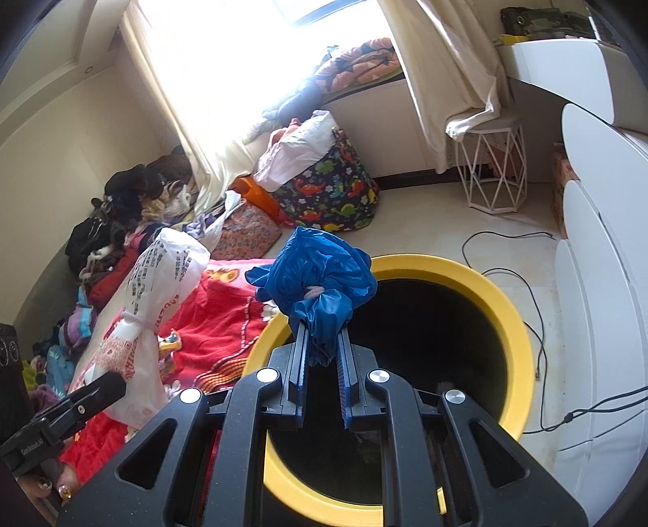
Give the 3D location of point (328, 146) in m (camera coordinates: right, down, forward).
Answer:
(0.027, -0.557, 1.071)

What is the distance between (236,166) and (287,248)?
1798mm

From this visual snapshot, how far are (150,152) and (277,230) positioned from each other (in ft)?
6.039

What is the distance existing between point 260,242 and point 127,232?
40.54 inches

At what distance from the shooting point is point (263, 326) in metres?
0.322

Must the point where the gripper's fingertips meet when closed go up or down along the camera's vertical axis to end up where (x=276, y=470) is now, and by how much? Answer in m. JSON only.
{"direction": "down", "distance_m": 0.130}

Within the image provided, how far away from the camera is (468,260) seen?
33.05 inches

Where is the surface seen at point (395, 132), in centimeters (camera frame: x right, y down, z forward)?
(39.4, -72.6, 117.6)

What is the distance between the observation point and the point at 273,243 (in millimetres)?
1630

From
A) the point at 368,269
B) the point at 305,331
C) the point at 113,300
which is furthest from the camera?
the point at 113,300

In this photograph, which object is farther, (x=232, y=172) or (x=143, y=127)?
(x=143, y=127)

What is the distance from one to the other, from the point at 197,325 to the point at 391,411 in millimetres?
427

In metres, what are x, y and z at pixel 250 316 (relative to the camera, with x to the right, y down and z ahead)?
(-0.106, 0.073, 0.348)

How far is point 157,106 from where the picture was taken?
1.369 metres

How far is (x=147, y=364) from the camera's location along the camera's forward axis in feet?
0.409

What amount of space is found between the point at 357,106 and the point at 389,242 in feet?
2.521

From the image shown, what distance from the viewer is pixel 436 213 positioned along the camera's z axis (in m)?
1.121

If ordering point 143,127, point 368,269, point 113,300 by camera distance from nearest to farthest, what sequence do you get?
point 368,269 < point 113,300 < point 143,127

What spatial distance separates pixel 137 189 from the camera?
54.06 inches

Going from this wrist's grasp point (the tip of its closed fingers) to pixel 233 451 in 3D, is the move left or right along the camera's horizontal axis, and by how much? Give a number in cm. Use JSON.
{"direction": "left", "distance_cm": 2.3}

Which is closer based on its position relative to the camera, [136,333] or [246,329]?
[136,333]

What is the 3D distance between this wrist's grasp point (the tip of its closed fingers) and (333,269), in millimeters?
35

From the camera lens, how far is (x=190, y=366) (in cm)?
32.0

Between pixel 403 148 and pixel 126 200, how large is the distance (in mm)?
1895

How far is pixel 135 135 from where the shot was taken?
181.3cm

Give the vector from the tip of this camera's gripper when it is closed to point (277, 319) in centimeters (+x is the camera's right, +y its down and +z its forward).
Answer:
(-5.4, 2.5, 15.0)

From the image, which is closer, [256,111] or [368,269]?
[368,269]
